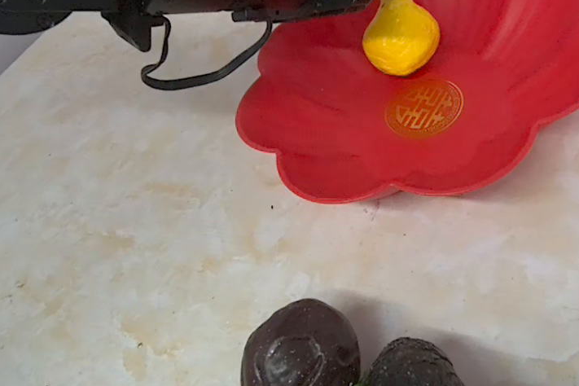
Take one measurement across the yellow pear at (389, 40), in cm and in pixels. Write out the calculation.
Real size ≈ 5.4 cm
Edges: (370, 61), (422, 7)
Apparent size = √((422 - 370)² + (61 - 7)²) = 75 px
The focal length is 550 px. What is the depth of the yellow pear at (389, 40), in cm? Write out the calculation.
Depth = focal length × real size / apparent size = 550 × 5.4 / 75 = 39.6 cm
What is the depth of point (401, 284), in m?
0.33
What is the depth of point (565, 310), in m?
0.29
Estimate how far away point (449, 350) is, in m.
0.30
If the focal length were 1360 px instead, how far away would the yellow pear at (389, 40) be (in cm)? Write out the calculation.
Depth = focal length × real size / apparent size = 1360 × 5.4 / 75 = 97.9 cm
